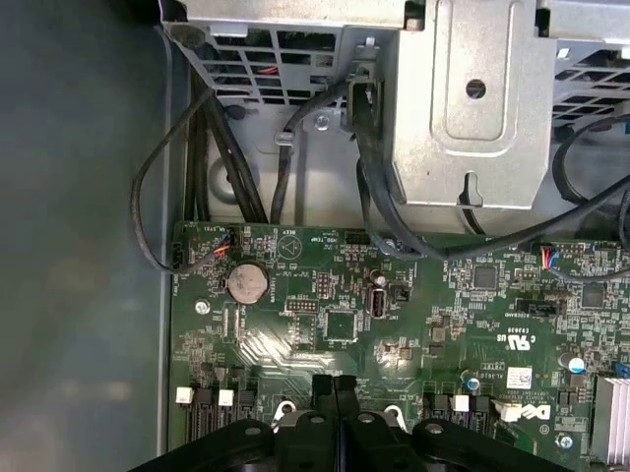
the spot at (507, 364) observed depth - 20.5 cm
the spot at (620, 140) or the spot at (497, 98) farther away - The spot at (620, 140)
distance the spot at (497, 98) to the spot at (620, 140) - 15.1 cm
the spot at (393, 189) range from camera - 12.7 cm
